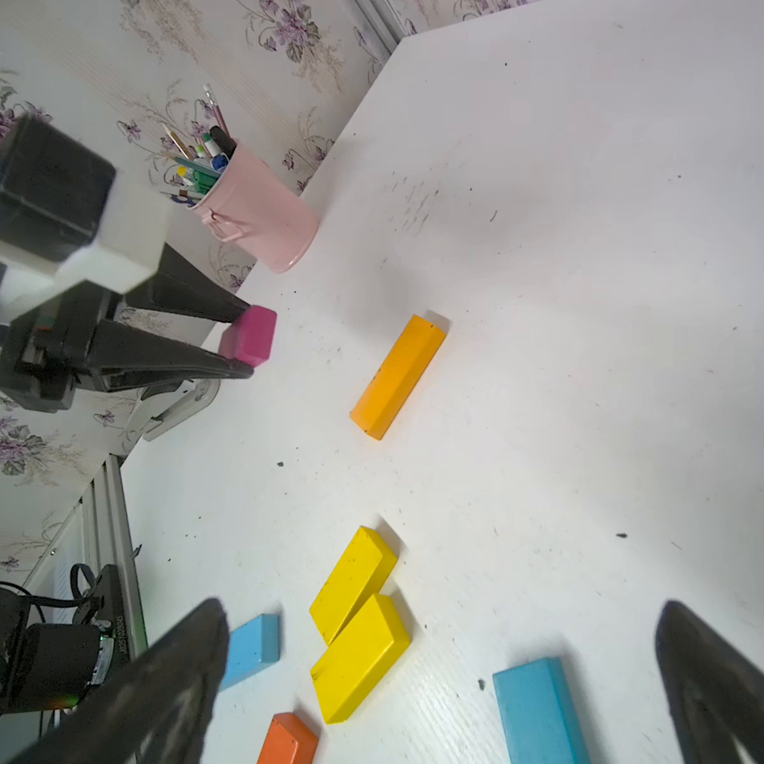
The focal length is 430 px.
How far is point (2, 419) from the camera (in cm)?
55.4
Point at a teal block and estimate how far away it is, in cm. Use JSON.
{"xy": [540, 722], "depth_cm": 17.8}
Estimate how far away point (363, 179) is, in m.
0.507
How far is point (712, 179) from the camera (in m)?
0.245
